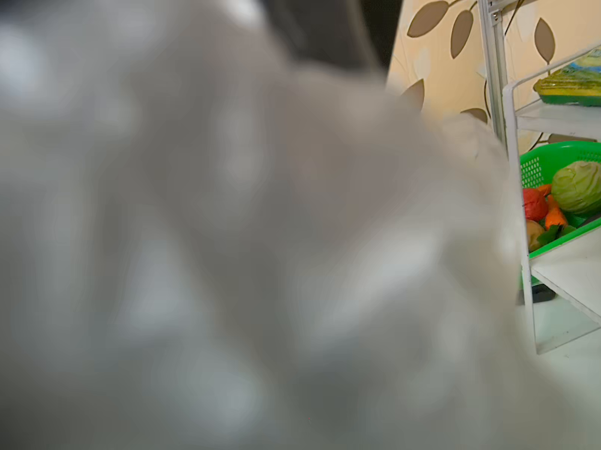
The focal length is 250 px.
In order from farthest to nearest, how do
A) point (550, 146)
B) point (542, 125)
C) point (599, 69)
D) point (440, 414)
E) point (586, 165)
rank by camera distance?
point (550, 146), point (586, 165), point (542, 125), point (599, 69), point (440, 414)

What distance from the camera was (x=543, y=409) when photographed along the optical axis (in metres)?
0.28

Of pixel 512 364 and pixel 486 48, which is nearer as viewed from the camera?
pixel 512 364

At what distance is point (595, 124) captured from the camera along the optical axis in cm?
14.2

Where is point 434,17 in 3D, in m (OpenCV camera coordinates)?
(0.330, -0.480, 0.573)

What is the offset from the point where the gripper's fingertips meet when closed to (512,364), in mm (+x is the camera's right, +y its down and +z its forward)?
(298, 144, 242)

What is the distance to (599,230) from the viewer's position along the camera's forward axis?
0.830 ft

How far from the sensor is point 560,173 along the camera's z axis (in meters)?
0.44

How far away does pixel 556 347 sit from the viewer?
1.057 feet

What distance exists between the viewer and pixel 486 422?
1.009 ft

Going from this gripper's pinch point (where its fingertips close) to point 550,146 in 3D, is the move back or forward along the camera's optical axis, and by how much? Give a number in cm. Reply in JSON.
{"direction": "forward", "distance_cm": 42.6}

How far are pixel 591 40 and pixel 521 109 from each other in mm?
452

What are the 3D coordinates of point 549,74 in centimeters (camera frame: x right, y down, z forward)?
(21.7, -12.4, 19.1)

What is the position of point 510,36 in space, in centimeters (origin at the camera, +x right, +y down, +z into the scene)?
(51.5, -43.4, 54.7)

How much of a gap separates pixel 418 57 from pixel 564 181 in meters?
0.43

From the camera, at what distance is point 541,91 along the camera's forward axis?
0.19 m

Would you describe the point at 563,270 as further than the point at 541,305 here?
No

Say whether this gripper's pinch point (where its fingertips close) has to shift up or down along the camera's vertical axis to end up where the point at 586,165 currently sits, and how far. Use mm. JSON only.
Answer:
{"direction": "up", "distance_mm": 152}

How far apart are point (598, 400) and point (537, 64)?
2.065ft

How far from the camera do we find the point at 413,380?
0.246 feet

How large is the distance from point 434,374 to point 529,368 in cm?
39.6

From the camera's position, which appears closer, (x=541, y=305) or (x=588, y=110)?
(x=588, y=110)

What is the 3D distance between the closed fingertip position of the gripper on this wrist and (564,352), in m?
0.44

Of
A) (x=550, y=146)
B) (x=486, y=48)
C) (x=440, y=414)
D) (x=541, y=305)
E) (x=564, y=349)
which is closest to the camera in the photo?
(x=440, y=414)

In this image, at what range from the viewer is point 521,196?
0.755ft

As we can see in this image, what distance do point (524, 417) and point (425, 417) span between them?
0.37 m

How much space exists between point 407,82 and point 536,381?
2.101ft
